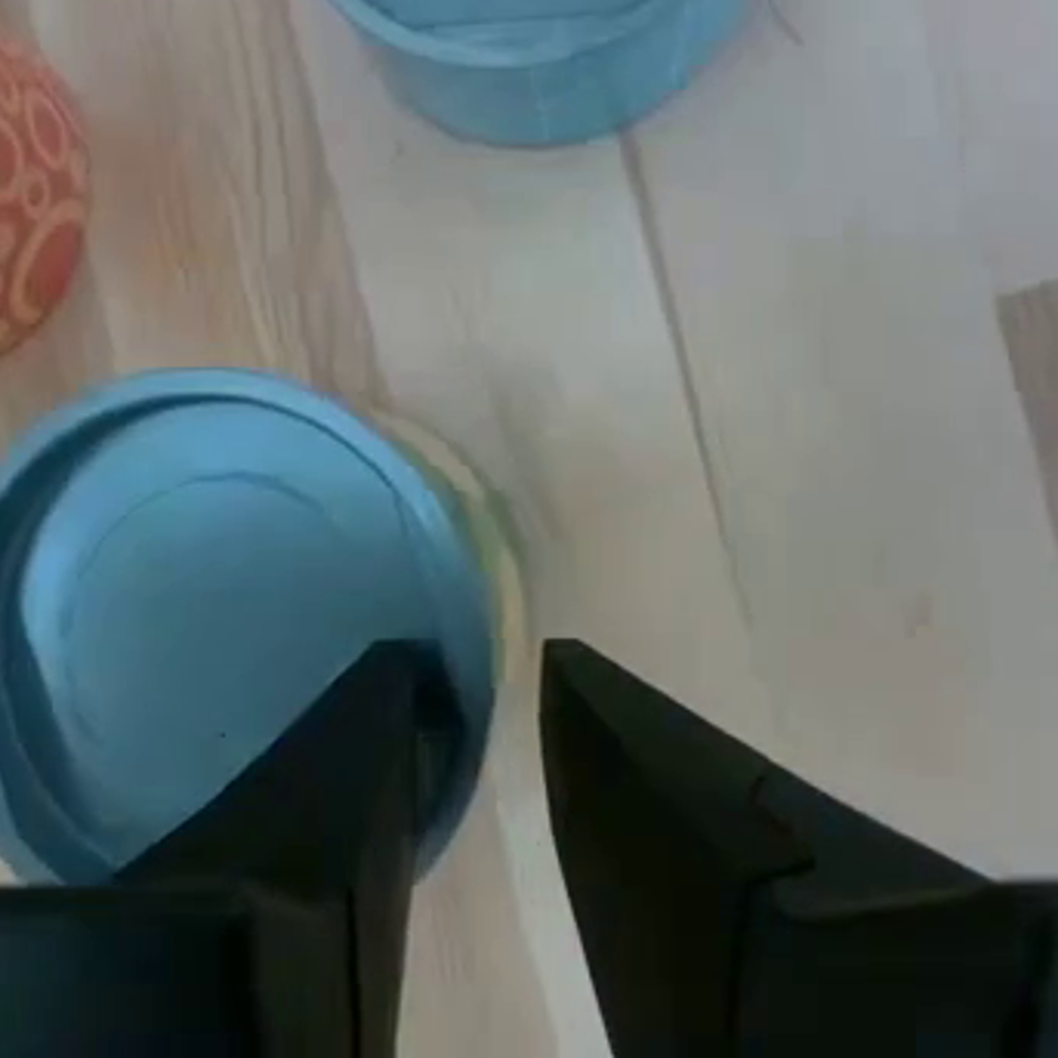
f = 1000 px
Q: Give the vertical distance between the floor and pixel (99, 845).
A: 5.2 centimeters
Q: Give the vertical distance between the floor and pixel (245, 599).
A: 5.1 centimeters
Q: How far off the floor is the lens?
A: 15.6 centimeters
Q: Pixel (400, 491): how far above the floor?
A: 5.3 centimeters
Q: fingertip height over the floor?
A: 4.8 centimeters
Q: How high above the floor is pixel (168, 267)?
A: 0.0 centimeters
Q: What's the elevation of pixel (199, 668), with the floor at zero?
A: 5.1 centimeters
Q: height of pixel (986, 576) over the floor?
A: 0.0 centimeters
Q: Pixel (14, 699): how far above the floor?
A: 5.2 centimeters
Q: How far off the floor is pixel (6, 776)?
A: 5.6 centimeters
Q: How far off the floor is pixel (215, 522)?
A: 5.1 centimeters
